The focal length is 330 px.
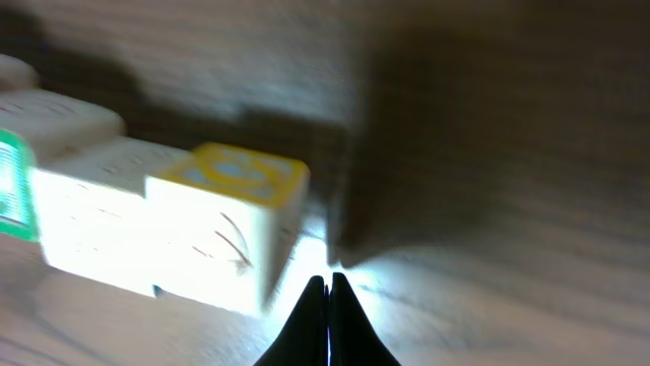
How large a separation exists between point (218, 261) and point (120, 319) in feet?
0.313

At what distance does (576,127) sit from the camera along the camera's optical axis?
7.8cm

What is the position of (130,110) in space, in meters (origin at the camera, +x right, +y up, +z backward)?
(-0.058, 0.022, -0.099)

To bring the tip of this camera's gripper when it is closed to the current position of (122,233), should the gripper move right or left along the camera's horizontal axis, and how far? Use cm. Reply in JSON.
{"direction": "left", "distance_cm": 4.7}

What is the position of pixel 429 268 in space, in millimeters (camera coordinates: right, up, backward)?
(32, -26, -99)

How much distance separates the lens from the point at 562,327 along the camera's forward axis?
0.098 metres

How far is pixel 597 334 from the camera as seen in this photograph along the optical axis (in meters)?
0.096

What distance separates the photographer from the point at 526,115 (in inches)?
3.13

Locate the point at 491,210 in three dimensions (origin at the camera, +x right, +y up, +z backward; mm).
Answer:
(46, -8, -89)

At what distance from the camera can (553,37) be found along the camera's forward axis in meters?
0.073

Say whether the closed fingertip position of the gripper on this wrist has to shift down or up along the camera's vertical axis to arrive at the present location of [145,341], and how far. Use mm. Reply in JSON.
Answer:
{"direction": "down", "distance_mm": 32}

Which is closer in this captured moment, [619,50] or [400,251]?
[619,50]

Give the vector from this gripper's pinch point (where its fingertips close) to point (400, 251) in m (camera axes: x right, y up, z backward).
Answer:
(0.024, 0.014, -0.004)

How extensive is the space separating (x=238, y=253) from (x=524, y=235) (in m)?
0.076

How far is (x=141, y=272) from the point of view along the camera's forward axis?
0.263 ft

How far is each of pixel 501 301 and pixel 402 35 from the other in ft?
0.267

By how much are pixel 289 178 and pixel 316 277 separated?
29 mm

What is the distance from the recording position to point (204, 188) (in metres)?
0.069

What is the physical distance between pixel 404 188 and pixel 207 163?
2.06 inches

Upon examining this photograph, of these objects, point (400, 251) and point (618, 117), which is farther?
point (400, 251)

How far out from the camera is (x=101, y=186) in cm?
7.4

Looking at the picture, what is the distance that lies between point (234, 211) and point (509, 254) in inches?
3.02

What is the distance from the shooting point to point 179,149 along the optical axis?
0.099 metres

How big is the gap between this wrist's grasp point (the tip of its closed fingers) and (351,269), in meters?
0.015
